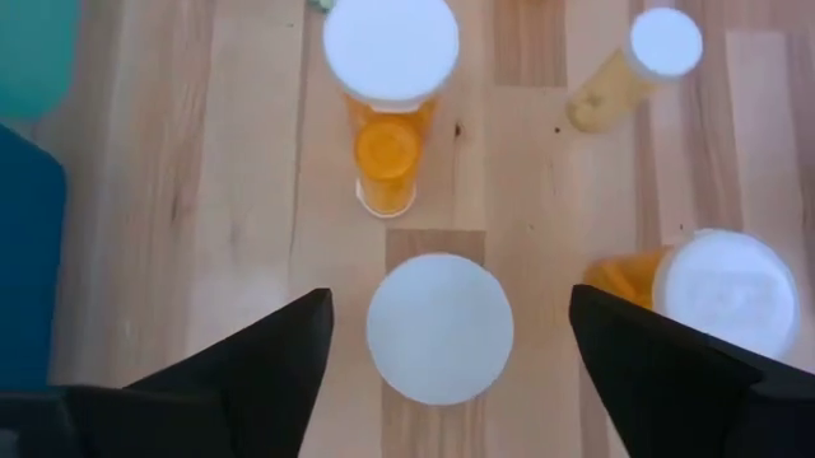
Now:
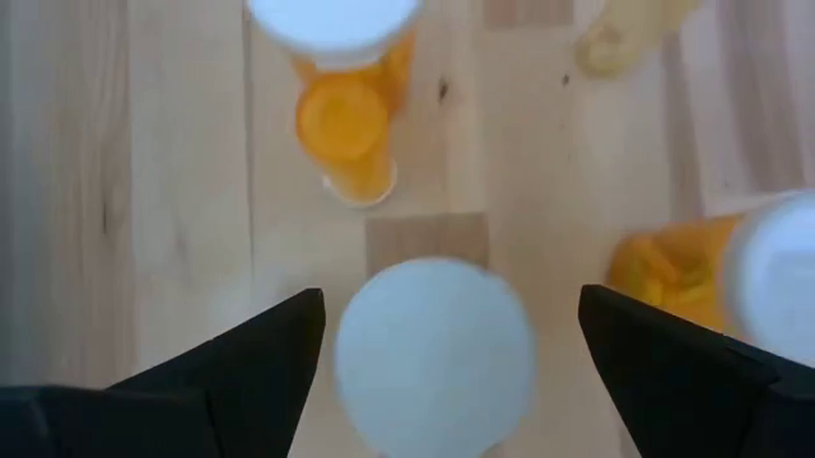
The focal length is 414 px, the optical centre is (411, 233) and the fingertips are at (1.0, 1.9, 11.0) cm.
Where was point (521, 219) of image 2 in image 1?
[513, 238]
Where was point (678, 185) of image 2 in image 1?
[641, 222]
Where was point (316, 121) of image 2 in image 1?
[368, 149]
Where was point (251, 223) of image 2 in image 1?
[293, 223]
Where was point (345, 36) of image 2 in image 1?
[398, 90]
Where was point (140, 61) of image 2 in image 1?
[217, 85]
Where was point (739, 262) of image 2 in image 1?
[665, 279]
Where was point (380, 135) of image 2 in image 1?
[413, 163]
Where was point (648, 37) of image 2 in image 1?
[620, 105]
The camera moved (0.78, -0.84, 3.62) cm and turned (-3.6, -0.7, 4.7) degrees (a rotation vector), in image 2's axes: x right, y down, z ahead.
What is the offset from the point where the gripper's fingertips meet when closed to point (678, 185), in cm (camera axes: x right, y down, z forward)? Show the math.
Match in image 1: (641, 222)
Lens distortion: small
Corrected for the turn = (641, 222) rotated by (3.6, 0.7, -4.7) degrees = (646, 176)
Parallax in x = 646 - 678 = -32 px
Pixels from centre = 646 - 411 = 235 px
Depth = (focal length * move right - pixels from centre * move ahead) / parallax = (414 * 0.78 - 235 * 3.62) / (-32) = (322.92 - 850.7) / (-32) = -527.78 / (-32) = 16.5 cm
Right of the camera ~ 10.8 cm
Down from the camera ~ -1.9 cm
From the fingertips = (right, down, depth) - fingertips = (10.8, -1.9, 16.5) - (1.0, 1.9, 11.0) = (9.8, -3.8, 5.5) cm
Between the fingers? no
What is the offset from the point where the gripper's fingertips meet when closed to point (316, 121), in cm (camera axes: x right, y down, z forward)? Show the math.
Match in image 1: (368, 149)
Lens distortion: small
Corrected for the turn = (368, 149) rotated by (3.6, 0.7, -4.7) degrees = (365, 125)
Parallax in x = 365 - 316 = 49 px
Pixels from centre = 365 - 411 = -46 px
Depth = (focal length * move right - pixels from centre * move ahead) / parallax = (414 * 0.78 - (-46) * 3.62) / 49 = (322.92 - (-166.52)) / 49 = 489.44 / 49 = 10.0 cm
Right of the camera = (x - centre x) * depth / focal length = (316 - 411) * 10.0 / 414 = -2.3 cm
Down from the camera = (y - centre y) * depth / focal length = (121 - 233) * 10.0 / 414 = -2.7 cm
From the fingertips = (right, down, depth) - fingertips = (-2.3, -2.7, 10.0) - (1.0, 1.9, 11.0) = (-3.3, -4.6, -1.0) cm
Between the fingers? no
